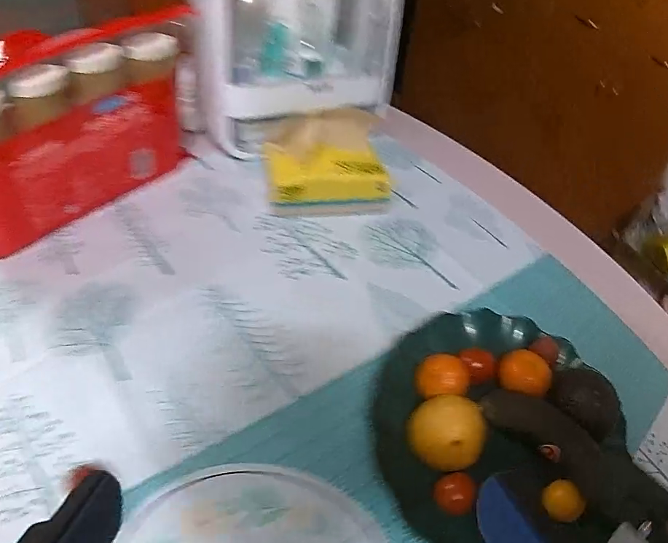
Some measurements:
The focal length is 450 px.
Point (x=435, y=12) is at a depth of 1.89 metres.
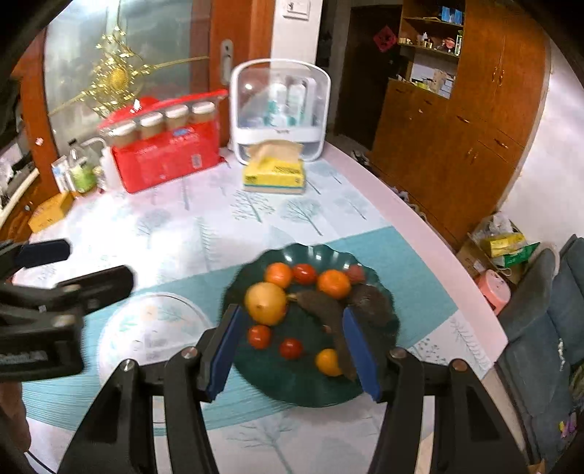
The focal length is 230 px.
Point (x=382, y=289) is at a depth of 0.31 metres.
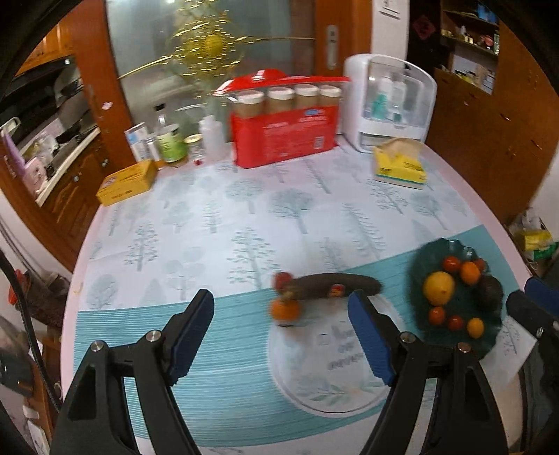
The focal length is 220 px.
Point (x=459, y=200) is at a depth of 0.43 metres.
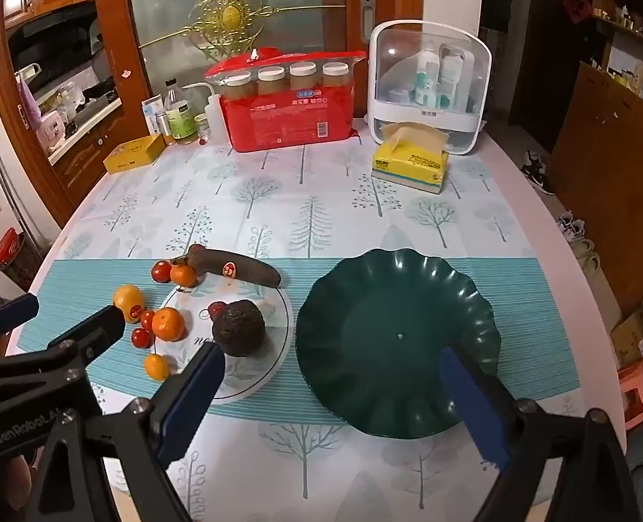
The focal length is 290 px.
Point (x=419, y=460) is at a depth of 0.24 metres.
